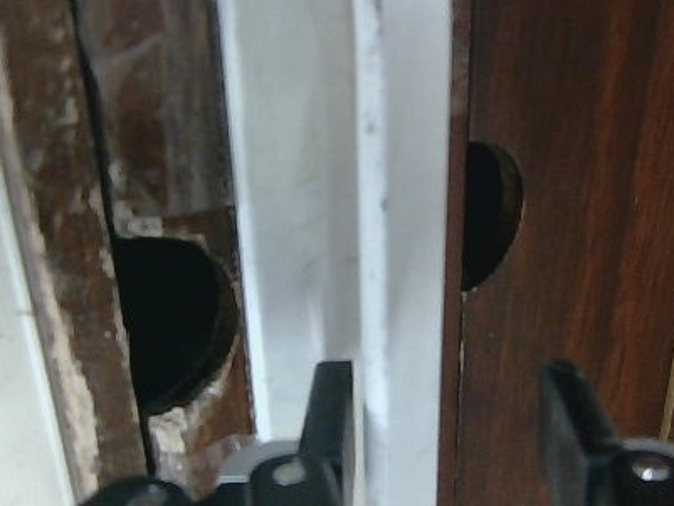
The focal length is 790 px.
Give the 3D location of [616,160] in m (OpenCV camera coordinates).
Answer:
(0.074, -0.024, 0.202)

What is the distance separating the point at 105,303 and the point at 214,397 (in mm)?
33

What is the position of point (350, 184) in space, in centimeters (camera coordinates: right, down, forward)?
(0.3, -1.3, 14.5)

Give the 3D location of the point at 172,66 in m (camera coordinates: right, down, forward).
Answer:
(-0.026, -0.030, 0.125)

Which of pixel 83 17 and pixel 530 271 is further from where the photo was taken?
pixel 530 271

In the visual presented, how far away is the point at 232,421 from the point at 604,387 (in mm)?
131

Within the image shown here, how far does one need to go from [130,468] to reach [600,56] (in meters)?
0.138

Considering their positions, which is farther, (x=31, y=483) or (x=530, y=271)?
(x=530, y=271)

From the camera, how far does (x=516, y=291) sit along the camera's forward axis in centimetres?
20.0

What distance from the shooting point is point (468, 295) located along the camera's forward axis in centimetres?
19.0

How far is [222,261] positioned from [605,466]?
0.243 ft

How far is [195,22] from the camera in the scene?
0.407 ft

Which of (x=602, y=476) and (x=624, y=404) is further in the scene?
(x=624, y=404)

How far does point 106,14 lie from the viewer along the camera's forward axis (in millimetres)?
117

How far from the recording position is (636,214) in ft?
0.709

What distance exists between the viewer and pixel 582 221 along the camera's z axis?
0.669 feet

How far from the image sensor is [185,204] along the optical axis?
13.6cm

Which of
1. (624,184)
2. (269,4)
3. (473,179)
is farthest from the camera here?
(624,184)

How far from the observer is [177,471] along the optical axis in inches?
6.29

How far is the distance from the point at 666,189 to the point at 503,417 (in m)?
0.080

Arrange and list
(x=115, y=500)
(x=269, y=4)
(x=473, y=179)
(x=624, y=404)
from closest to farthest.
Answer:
(x=115, y=500), (x=269, y=4), (x=473, y=179), (x=624, y=404)

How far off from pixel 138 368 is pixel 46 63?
0.061 meters

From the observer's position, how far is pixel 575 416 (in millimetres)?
128
